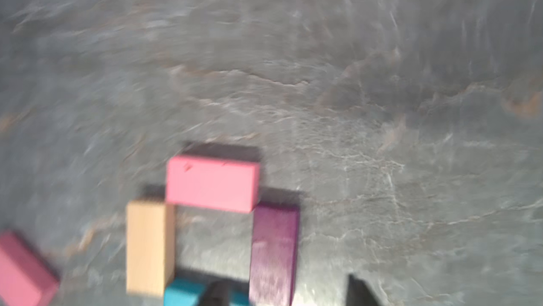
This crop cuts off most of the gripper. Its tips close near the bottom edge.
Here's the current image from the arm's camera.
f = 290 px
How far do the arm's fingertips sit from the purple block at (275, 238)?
about 3.5 in
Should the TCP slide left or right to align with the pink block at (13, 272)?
left
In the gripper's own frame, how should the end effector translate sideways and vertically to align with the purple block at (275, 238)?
left by 0.2 in / down by 1.9 in
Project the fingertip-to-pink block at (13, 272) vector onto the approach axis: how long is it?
about 3.4 in
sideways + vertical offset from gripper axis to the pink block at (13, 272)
left by 8.1 in / down by 3.7 in
